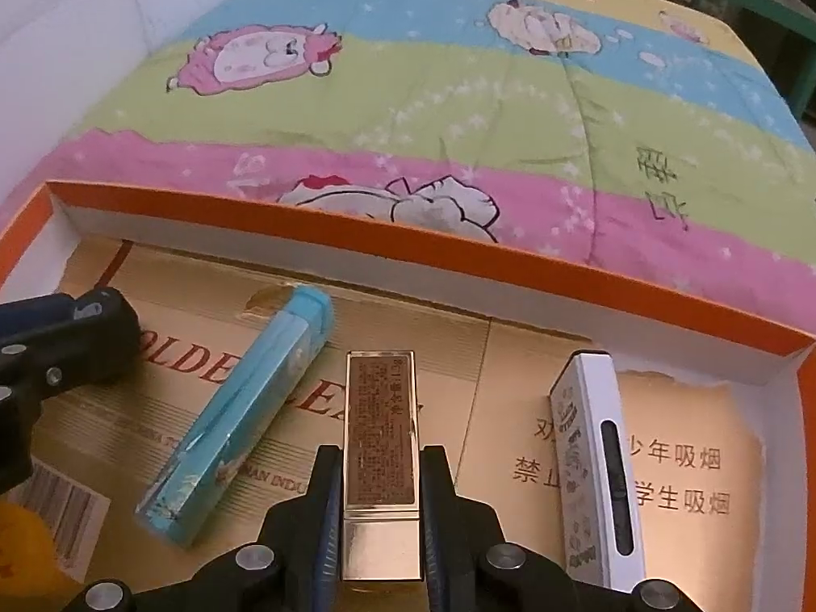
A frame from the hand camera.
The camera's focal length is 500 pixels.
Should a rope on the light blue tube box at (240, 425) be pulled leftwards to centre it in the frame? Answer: no
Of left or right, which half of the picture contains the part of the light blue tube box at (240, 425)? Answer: left
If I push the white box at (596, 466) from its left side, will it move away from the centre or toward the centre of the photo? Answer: away from the centre
